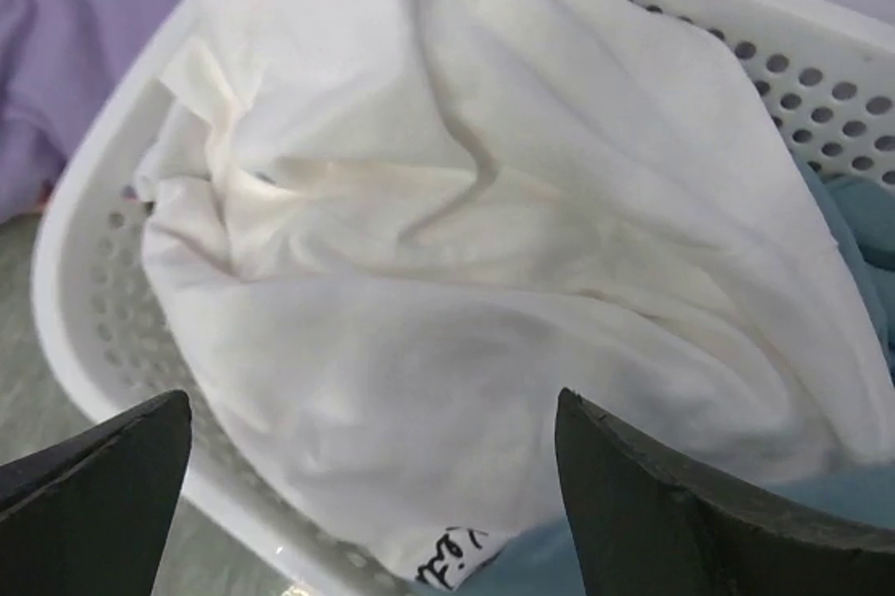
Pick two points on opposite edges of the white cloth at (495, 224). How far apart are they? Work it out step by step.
True size ≈ 21.6 cm
Edges: (167, 320), (780, 141)
Apparent size = √((780 - 167)² + (320 - 141)²) = 639 px
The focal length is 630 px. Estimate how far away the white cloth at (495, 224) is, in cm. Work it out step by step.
Distance = focal length × true size / apparent size = 630 × 21.6 / 639 = 21.3 cm
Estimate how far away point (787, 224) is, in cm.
20.6
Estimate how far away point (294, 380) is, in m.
0.204
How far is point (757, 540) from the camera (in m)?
0.067
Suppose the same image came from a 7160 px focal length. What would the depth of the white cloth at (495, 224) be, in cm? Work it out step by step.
Distance = focal length × true size / apparent size = 7160 × 21.6 / 639 = 242.0 cm
